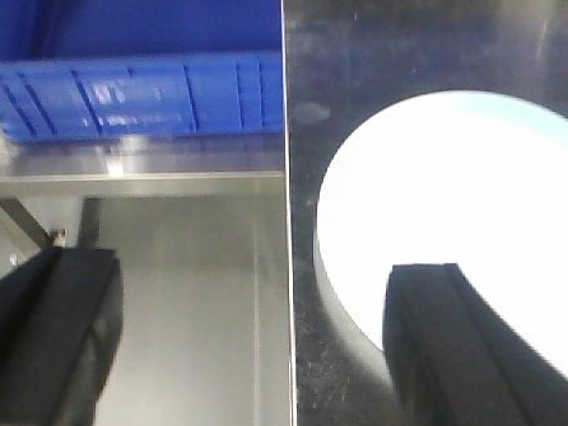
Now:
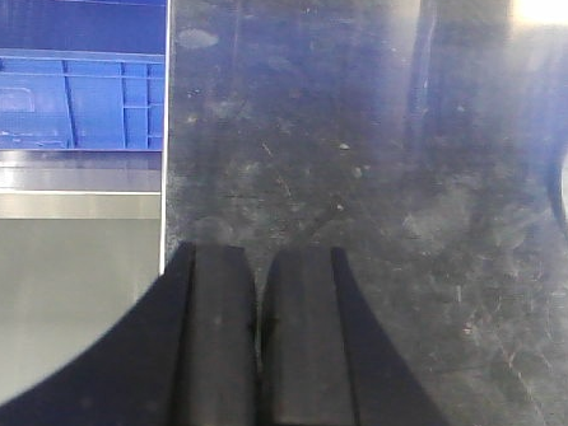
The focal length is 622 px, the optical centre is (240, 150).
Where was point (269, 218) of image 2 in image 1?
hidden
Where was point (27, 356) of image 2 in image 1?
[164, 297]
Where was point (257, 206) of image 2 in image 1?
hidden
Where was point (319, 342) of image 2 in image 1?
on the gripper
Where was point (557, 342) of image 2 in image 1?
out of view
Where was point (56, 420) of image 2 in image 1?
on the gripper
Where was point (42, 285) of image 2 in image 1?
[172, 233]
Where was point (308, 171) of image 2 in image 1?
hidden
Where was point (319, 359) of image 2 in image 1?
on the gripper
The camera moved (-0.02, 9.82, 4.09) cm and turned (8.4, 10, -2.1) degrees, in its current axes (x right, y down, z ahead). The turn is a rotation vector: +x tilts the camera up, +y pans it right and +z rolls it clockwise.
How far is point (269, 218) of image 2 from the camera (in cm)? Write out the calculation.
Same point in image 1: hidden, so can't triangulate
Estimated depth ≈ 28.5 cm
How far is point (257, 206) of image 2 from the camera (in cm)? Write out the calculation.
Same point in image 1: hidden, so can't triangulate
Estimated depth ≈ 28.7 cm
